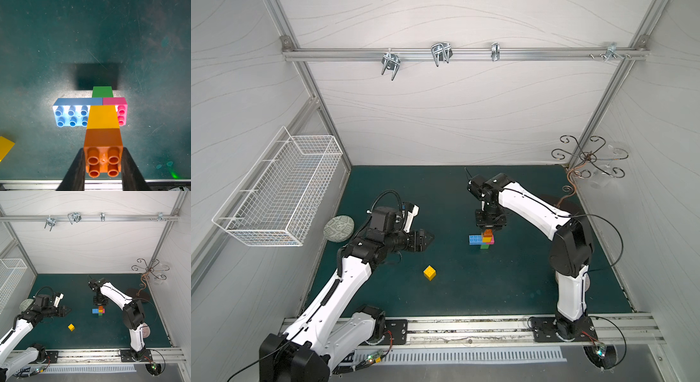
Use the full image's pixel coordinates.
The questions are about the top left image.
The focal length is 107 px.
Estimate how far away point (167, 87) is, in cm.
19.1
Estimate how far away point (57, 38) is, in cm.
16.1
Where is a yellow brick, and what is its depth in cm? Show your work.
Location: (102, 116)
Edge pixels: (88, 117), (117, 116)
Apparent span = √((117 - 88)² + (117 - 116)²) = 29 px
True span ≈ 3.0 cm
Distance from the camera = focal length · true span / apparent span = 107 · 3.0 / 29 = 11.1 cm
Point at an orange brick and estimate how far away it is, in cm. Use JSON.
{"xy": [102, 148], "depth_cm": 8.3}
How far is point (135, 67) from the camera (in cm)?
17.7
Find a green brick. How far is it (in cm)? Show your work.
Location: (102, 91)
Edge pixels: (92, 91), (112, 91)
Apparent span = 112 - 92 = 20 px
True span ≈ 3.1 cm
Distance from the camera = focal length · true span / apparent span = 107 · 3.1 / 20 = 16.6 cm
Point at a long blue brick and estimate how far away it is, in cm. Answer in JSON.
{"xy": [71, 114], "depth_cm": 13.8}
